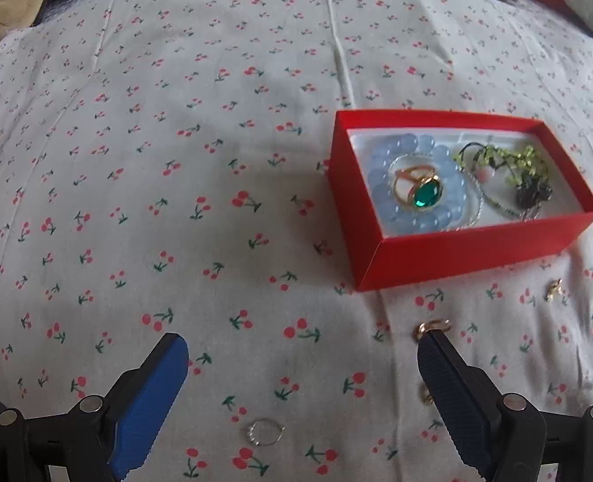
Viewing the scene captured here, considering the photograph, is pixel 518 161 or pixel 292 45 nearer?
pixel 518 161

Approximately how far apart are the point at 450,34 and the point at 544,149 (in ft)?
0.758

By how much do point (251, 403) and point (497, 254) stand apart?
164 mm

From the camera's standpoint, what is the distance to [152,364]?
0.090 metres

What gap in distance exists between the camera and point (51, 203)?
8.30 inches

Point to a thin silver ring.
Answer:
(262,431)

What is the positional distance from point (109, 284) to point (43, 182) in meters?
0.140

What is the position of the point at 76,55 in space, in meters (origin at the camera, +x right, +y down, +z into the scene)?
(-0.307, -0.256, 0.324)

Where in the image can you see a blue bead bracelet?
[447, 218]

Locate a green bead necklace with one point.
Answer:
(515, 159)

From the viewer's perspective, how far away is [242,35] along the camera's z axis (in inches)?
12.50

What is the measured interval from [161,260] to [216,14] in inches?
12.60

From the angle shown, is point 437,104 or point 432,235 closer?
point 432,235

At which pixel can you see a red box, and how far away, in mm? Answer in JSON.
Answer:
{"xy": [474, 255], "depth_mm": 166}

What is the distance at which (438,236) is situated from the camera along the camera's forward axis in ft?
0.464

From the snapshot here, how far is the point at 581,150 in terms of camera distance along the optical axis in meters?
0.255

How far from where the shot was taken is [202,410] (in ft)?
0.494

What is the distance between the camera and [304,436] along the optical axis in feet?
0.477

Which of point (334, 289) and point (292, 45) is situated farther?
point (292, 45)

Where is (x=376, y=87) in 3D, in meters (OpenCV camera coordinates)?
(0.073, -0.141, 0.273)

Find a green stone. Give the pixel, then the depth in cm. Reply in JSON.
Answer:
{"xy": [423, 192], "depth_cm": 16.5}

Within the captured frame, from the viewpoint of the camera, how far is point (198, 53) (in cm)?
29.7
